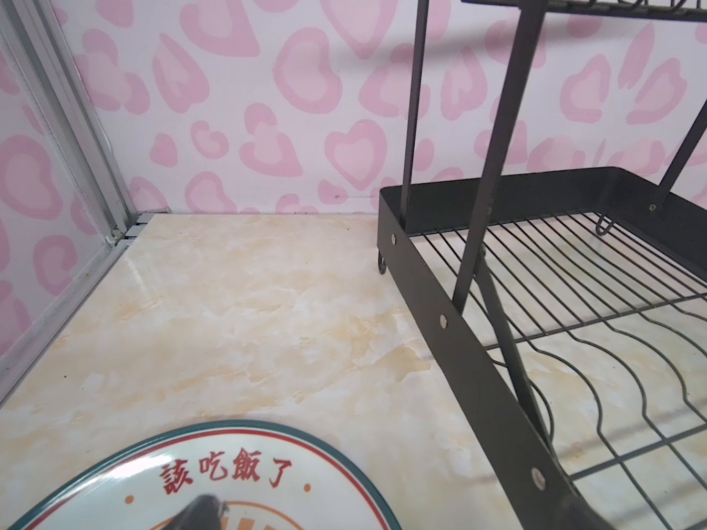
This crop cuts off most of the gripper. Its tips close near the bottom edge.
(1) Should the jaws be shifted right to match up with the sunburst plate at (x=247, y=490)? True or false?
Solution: false
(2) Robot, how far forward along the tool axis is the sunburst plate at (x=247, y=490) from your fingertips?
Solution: 6.7 cm
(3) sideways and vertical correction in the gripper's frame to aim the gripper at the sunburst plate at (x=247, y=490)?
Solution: left by 7.5 cm, then down by 7.7 cm
